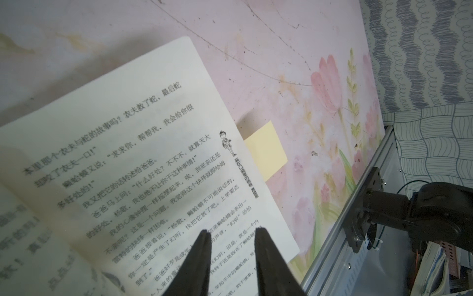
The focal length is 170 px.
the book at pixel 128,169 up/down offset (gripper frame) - 2.4 cm up.
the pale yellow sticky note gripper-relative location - 3.1 cm right; 1.2 cm up; 9.2 cm forward.
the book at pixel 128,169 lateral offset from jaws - 7.1 cm left.
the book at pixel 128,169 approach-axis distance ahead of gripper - 3.1 cm.
